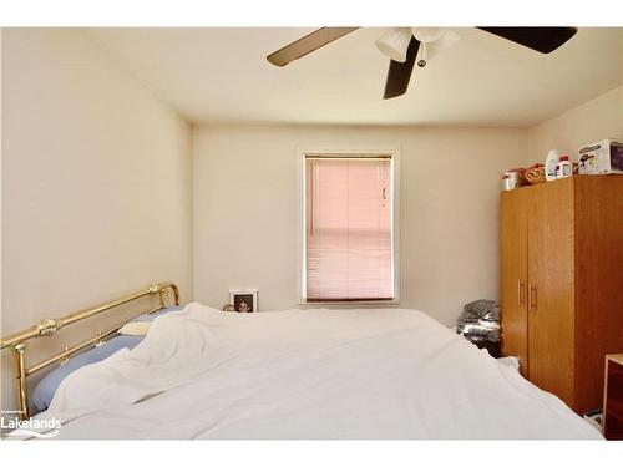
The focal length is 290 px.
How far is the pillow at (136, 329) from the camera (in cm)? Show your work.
Edge pixels: (119, 329), (149, 328)
True size: about 15.2 cm
Apparent size = sqrt((149 - 119)^2 + (329 - 328)^2) = 30 px
Depth = focal length * true size / apparent size = 290 * 15.2 / 30 = 146.9 cm
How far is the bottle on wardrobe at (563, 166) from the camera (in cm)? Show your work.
Edge pixels: (564, 155), (564, 177)
True size: about 15.7 cm
Apparent size = 177 - 155 = 22 px
Depth = focal length * true size / apparent size = 290 * 15.7 / 22 = 207.0 cm
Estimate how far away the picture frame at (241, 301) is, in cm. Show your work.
Edge pixels: (229, 300), (257, 300)
True size: about 27.3 cm
Apparent size = 257 - 229 = 28 px
Depth = focal length * true size / apparent size = 290 * 27.3 / 28 = 282.8 cm
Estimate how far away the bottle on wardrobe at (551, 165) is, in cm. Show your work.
Edge pixels: (553, 149), (548, 181)
True size: about 23.6 cm
Apparent size = sqrt((553 - 548)^2 + (181 - 149)^2) = 32 px
Depth = focal length * true size / apparent size = 290 * 23.6 / 32 = 213.9 cm
